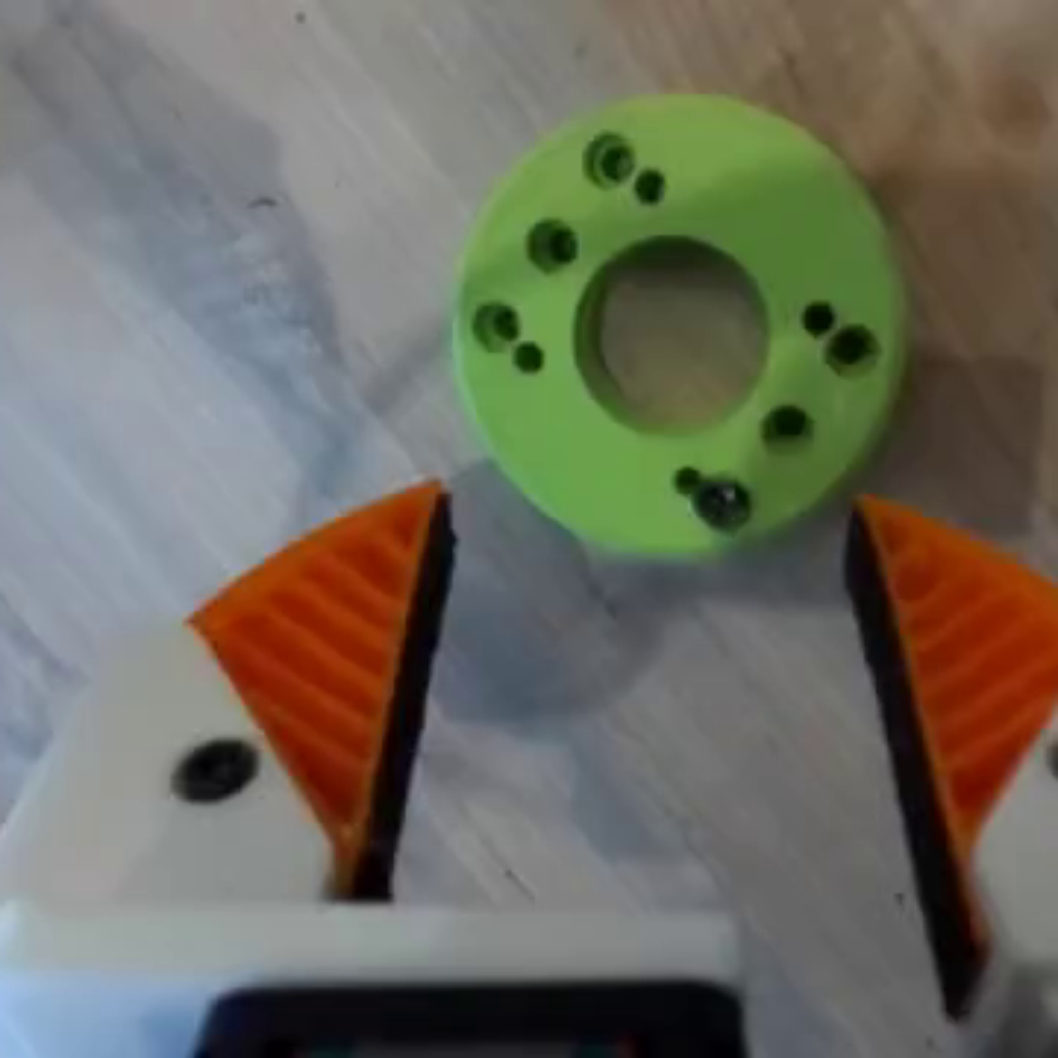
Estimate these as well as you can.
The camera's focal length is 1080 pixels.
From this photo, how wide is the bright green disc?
85 millimeters
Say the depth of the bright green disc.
197 millimeters
